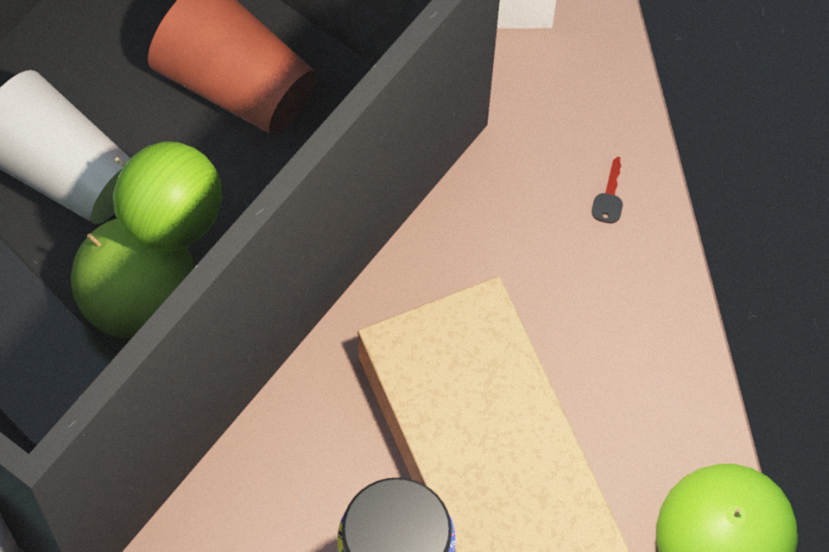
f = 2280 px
| distance camera to the cup at 57,147 | 4.6 feet. |
| distance between the key at 609,198 and the cup at 57,147 | 1.1 feet. |
| the spot at 298,328 ↔ the spot at 286,283 distance | 0.3 feet. |
| direct distance the spot at 281,193–the spot at 687,172 | 3.7 feet. |
| camera-to-key at 609,198 distance | 4.8 feet. |
